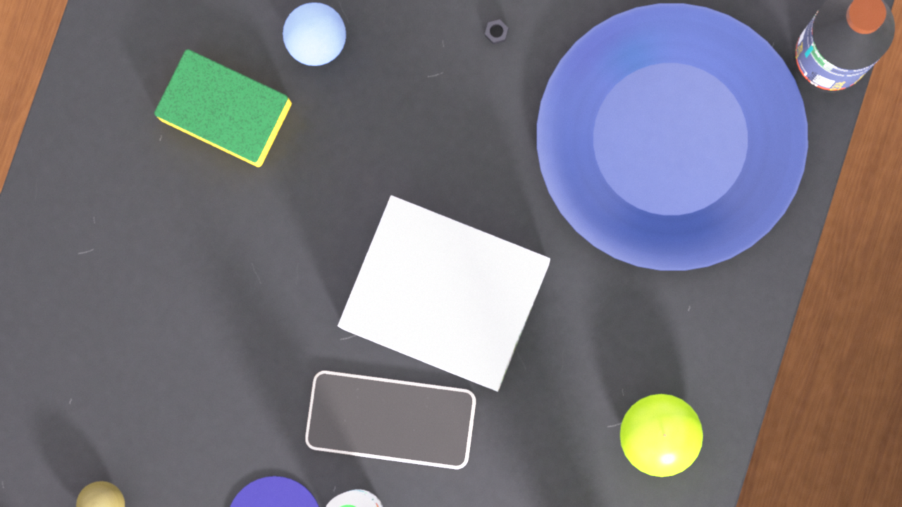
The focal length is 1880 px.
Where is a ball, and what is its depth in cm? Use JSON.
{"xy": [314, 34], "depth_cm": 168.0}
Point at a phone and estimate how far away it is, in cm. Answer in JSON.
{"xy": [390, 420], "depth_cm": 169.3}
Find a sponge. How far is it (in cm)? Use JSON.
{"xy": [223, 108], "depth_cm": 170.2}
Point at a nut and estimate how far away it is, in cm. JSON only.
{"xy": [493, 24], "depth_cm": 172.2}
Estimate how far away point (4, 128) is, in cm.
254.3
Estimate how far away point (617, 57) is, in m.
1.715
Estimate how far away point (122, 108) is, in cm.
173.6
